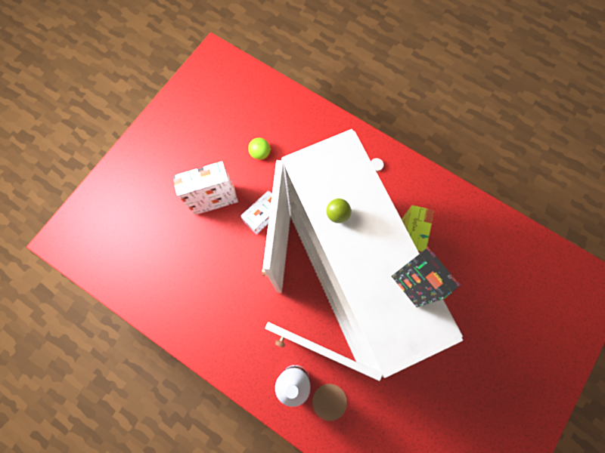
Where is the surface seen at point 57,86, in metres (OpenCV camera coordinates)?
(-1.427, -0.819, 2.480)

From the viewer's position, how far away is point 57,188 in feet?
7.587

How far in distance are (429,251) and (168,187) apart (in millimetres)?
1022

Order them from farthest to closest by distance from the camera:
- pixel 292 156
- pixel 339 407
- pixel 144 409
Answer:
pixel 144 409
pixel 339 407
pixel 292 156

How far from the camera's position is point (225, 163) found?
1.497 metres

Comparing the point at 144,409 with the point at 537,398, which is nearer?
the point at 537,398

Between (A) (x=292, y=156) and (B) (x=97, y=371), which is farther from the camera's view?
(B) (x=97, y=371)

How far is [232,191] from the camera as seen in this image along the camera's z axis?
1.355 m

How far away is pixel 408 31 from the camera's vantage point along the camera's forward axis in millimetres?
2556

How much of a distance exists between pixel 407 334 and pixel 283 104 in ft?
3.257

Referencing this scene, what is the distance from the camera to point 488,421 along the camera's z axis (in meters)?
1.269

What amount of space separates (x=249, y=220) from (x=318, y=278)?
29.4 centimetres

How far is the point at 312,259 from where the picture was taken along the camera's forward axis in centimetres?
139.0

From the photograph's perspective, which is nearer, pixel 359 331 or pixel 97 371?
pixel 359 331

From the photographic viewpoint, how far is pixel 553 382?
1296mm

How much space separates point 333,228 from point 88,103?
6.918ft

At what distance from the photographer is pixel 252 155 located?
1.459 m

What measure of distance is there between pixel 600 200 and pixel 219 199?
6.733ft

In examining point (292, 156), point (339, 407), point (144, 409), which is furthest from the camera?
point (144, 409)

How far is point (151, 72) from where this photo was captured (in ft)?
8.200

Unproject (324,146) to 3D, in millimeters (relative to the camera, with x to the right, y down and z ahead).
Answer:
(53, -190, 1004)

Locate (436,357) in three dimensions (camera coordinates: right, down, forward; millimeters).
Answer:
(416, 407, 1318)

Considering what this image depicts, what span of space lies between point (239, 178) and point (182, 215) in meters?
0.231
